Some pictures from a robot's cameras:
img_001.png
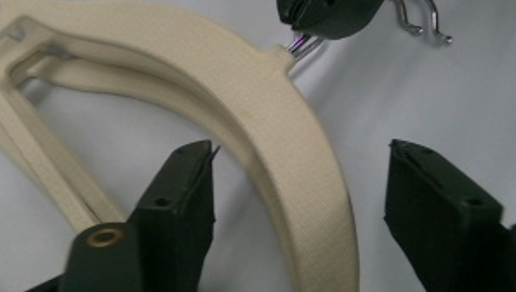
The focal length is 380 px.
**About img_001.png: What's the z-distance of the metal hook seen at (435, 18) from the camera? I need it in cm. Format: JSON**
{"result_cm": 15.3}

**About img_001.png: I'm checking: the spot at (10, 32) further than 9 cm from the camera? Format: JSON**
{"result": true}

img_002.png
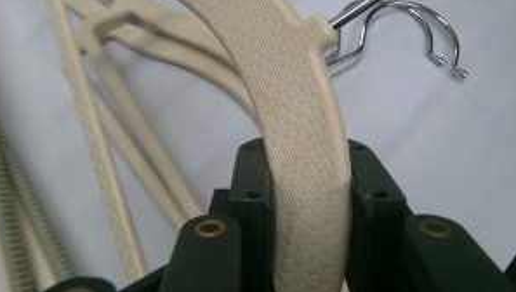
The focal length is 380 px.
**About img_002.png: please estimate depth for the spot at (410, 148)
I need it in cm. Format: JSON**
{"result_cm": 16.2}

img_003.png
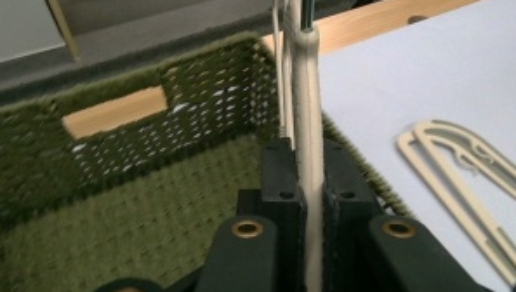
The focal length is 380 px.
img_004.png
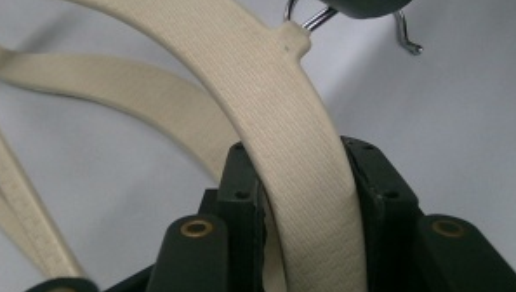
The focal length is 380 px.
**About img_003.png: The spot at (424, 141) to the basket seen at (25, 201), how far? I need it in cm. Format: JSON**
{"result_cm": 39.6}

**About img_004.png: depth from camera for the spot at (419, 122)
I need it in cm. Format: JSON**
{"result_cm": 13.3}

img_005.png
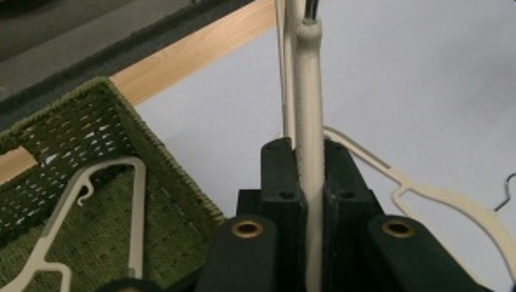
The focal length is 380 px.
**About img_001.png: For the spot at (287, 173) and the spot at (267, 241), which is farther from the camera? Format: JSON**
{"result": "spot at (267, 241)"}

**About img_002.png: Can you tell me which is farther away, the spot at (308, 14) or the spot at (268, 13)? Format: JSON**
{"result": "spot at (308, 14)"}

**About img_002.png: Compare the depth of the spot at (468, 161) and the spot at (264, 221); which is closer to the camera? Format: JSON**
{"result": "spot at (264, 221)"}

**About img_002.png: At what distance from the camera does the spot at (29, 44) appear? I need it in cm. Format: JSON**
{"result_cm": 17.1}

